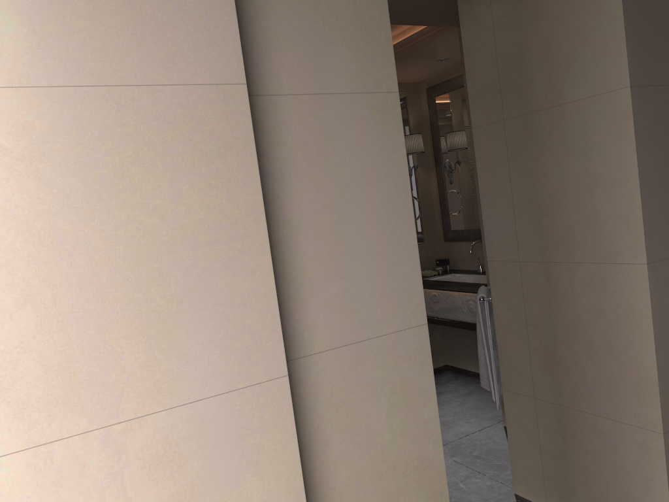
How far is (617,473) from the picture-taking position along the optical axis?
2.33 meters

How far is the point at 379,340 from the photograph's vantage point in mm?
1523

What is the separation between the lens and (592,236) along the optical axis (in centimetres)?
226

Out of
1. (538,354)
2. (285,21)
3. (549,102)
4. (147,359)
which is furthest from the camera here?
(538,354)

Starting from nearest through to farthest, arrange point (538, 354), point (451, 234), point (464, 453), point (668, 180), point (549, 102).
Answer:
point (668, 180) < point (549, 102) < point (538, 354) < point (464, 453) < point (451, 234)

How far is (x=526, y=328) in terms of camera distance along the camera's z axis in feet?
8.64

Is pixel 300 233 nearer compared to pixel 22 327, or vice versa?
pixel 22 327

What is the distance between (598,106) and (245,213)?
156 cm

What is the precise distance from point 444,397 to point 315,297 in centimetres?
319

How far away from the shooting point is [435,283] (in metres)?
4.39

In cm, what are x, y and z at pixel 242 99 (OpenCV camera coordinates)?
(-19, -32, 122)

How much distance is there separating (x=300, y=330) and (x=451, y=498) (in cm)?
193

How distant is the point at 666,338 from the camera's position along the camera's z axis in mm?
2140

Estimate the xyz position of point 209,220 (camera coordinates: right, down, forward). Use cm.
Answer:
(-26, -6, 119)

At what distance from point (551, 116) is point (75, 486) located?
210 cm

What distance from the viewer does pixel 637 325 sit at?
2.15m

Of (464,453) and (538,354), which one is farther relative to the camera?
(464,453)

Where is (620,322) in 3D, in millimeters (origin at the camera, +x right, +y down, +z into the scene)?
(1093, 273, 2210)

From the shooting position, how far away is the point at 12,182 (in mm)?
1015

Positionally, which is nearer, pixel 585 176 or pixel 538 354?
pixel 585 176

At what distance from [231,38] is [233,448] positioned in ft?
2.81

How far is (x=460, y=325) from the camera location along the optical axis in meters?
4.21

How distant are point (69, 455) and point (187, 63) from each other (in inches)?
30.8
